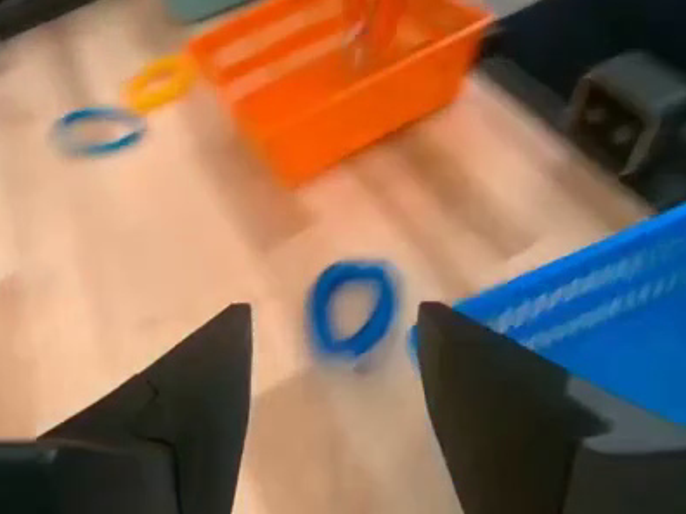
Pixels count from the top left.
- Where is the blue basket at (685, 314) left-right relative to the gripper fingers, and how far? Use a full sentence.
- Lining my fingers up with the blue basket at (685, 314) takes a sideways move of 16.1 cm right.
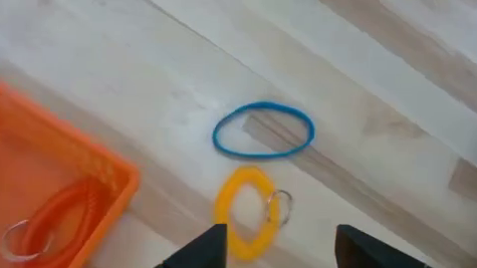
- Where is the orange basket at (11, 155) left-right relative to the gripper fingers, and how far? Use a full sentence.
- Lining my fingers up with the orange basket at (11, 155) takes a sideways move of 15.7 cm left.
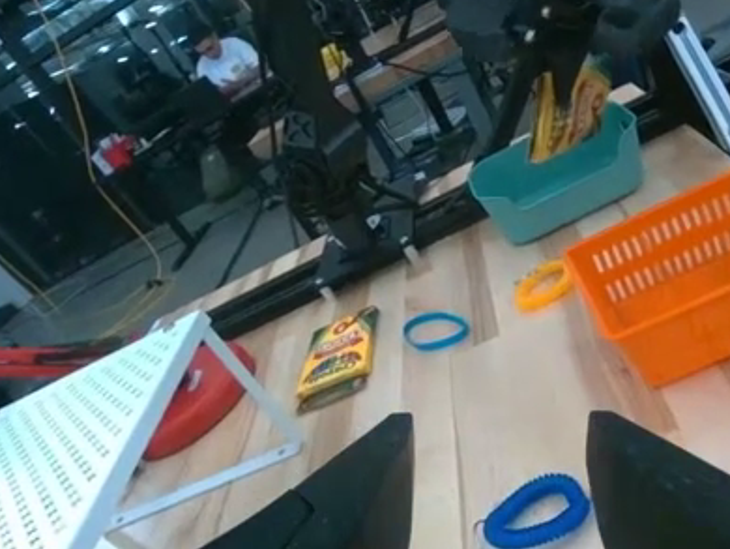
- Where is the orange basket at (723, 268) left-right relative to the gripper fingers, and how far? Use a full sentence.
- Lining my fingers up with the orange basket at (723, 268) takes a sideways move of 17.3 cm right.
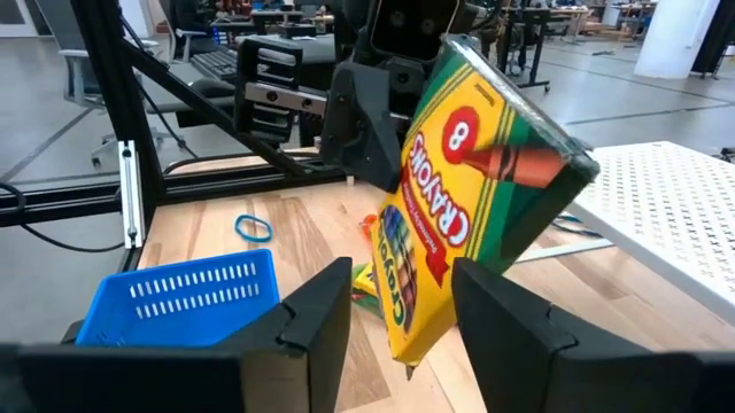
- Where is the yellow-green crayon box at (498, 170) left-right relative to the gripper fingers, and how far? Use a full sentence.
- Lining my fingers up with the yellow-green crayon box at (498, 170) takes a sideways move of 2.4 cm right.
